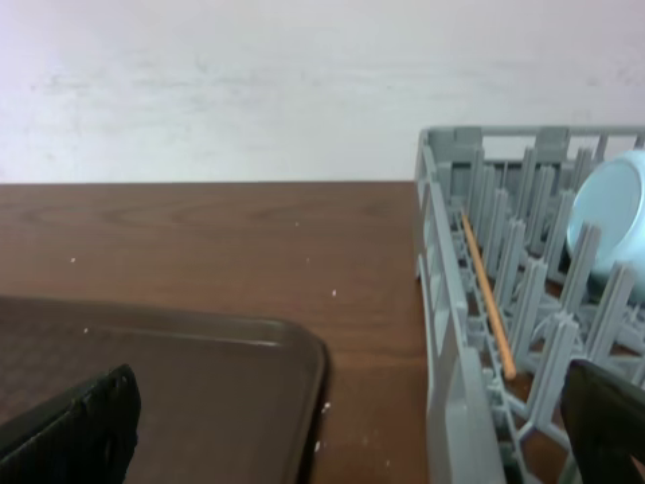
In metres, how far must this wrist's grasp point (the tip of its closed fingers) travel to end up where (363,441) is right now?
0.20

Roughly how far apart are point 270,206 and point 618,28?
0.47 meters

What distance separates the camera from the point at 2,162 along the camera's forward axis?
676 mm

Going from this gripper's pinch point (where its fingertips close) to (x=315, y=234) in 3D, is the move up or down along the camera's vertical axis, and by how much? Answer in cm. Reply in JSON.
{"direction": "up", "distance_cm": 4.3}

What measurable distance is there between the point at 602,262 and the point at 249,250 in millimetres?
329

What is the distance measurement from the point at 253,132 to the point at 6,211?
1.137 ft

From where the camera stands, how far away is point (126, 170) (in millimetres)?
658

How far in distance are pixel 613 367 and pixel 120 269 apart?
442mm

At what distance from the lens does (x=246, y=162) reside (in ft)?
2.06

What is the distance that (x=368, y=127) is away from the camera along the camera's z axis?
58.2cm

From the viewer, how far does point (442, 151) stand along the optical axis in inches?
19.41

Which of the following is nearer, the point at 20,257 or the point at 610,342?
the point at 610,342

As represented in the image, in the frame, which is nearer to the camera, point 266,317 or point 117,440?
point 117,440

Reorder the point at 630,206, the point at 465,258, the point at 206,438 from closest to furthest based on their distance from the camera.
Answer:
the point at 206,438
the point at 630,206
the point at 465,258

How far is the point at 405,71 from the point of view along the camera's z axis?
54.3 cm

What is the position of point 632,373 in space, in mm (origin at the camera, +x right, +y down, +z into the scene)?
(206, 87, 279)

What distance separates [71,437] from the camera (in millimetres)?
75

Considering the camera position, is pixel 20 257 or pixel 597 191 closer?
pixel 597 191

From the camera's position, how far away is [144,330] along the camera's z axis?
368 millimetres

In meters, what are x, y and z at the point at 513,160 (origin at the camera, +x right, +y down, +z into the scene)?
(0.221, -0.094, 0.491)

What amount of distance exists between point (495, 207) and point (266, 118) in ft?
1.14

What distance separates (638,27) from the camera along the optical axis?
48.7 cm

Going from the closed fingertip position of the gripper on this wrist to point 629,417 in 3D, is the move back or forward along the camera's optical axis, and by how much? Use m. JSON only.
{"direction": "back", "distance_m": 0.023}

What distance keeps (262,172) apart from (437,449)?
0.47 metres

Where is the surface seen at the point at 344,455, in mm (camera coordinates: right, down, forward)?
(14, 129, 263)

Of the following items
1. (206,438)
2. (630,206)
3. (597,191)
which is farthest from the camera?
(597,191)

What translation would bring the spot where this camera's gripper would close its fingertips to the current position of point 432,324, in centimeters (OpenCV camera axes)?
(7.1, 2.2, 20.0)
